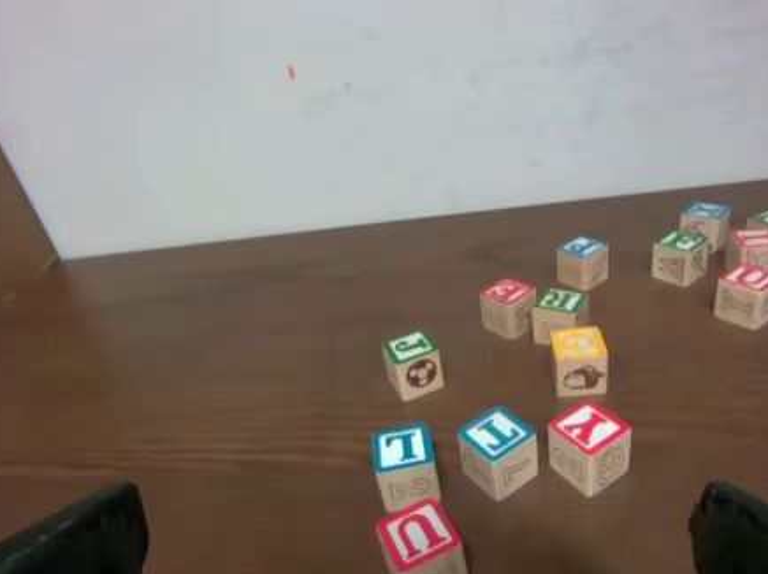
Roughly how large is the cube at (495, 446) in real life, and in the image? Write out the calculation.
True size ≈ 4.1 cm
Endpoints: (476, 417), (521, 485)
Apparent size = sqrt((521 - 476)^2 + (485 - 417)^2) = 82 px
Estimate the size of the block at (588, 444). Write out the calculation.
True size ≈ 4.3 cm
Endpoints: (557, 418), (623, 474)
Apparent size = sqrt((623 - 557)^2 + (474 - 418)^2) = 87 px
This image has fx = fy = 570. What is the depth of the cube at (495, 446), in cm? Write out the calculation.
Depth = focal length * true size / apparent size = 570 * 4.1 / 82 = 28.5 cm
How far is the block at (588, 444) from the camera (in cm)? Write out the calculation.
Depth = focal length * true size / apparent size = 570 * 4.3 / 87 = 28.2 cm
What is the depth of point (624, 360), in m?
0.369
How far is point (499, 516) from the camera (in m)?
0.284
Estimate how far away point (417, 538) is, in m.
0.247
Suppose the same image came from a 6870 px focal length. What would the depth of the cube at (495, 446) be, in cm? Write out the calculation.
Depth = focal length * true size / apparent size = 6870 * 4.1 / 82 = 343.5 cm
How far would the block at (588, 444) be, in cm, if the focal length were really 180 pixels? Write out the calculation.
Depth = focal length * true size / apparent size = 180 * 4.3 / 87 = 8.9 cm
